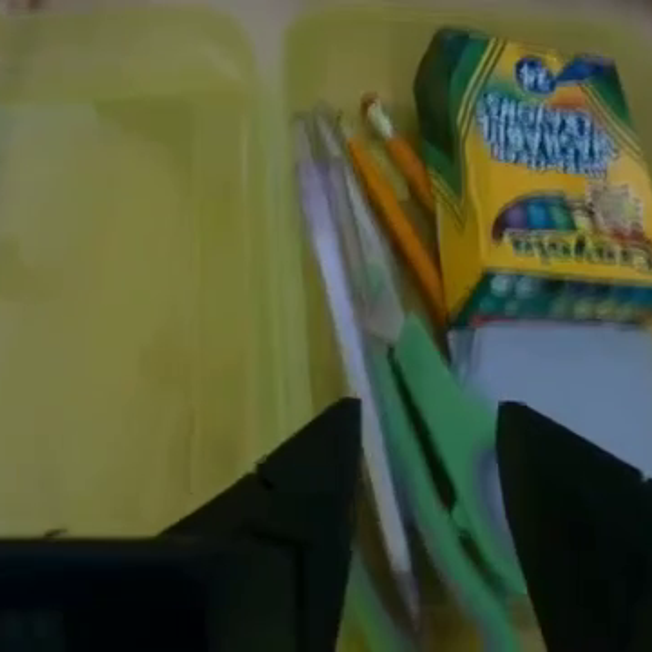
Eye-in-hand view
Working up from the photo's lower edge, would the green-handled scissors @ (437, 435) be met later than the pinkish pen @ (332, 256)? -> No
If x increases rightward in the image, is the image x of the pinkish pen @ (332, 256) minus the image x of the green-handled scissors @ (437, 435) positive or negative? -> Negative
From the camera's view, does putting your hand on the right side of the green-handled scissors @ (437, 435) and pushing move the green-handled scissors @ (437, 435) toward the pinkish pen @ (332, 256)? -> Yes
